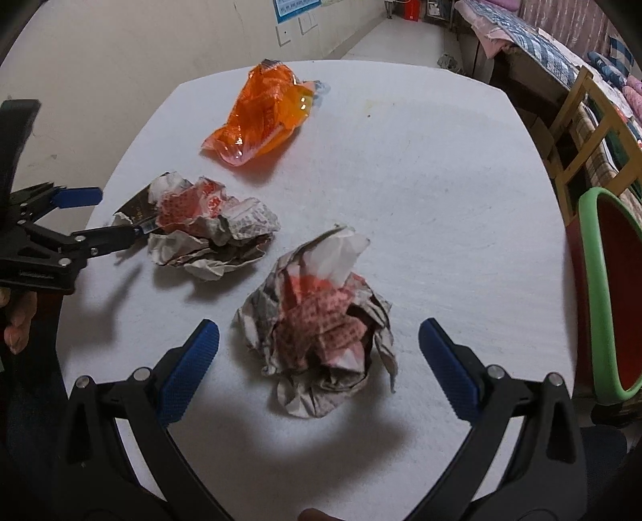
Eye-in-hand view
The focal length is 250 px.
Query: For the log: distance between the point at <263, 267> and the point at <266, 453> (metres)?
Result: 0.126 metres
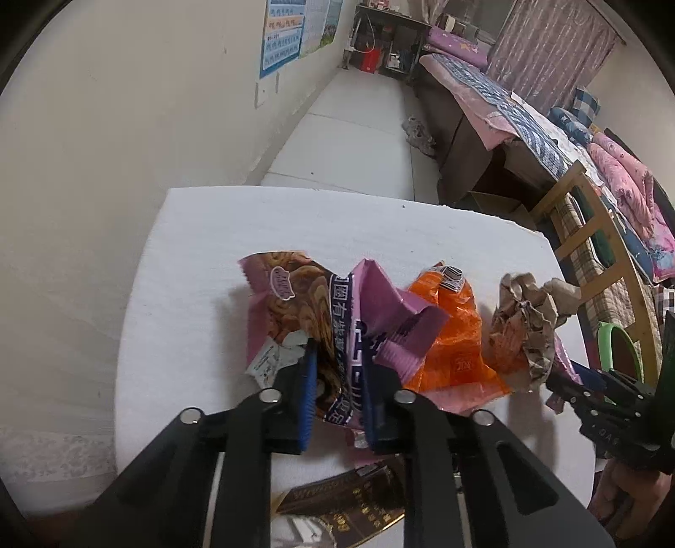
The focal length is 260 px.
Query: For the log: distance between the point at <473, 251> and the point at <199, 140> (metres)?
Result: 0.525 metres
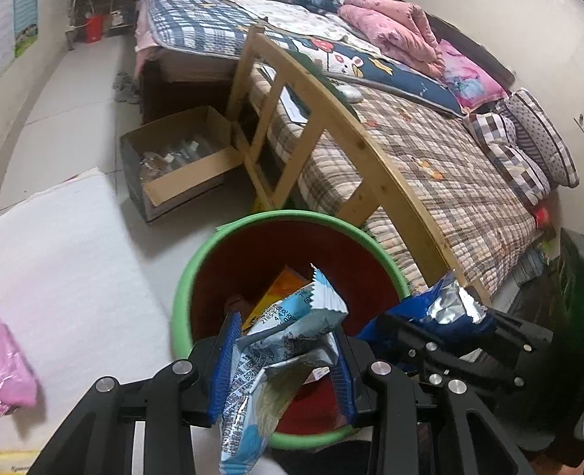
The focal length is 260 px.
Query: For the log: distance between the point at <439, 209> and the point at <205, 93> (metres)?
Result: 0.719 metres
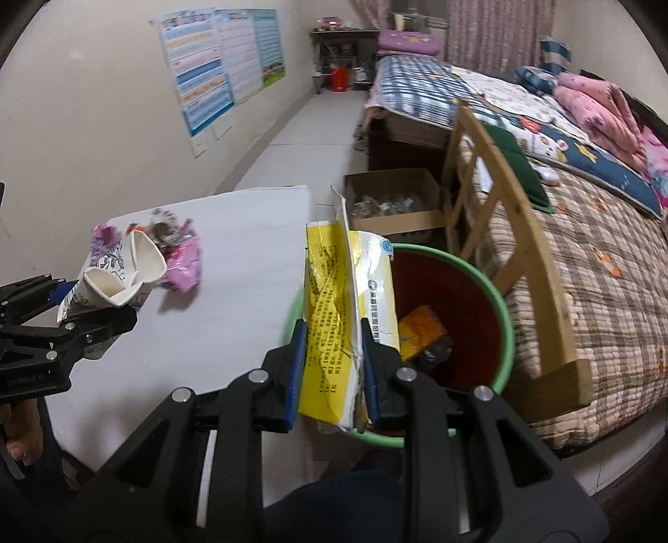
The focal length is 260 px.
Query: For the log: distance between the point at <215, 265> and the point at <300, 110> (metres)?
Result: 2.048 metres
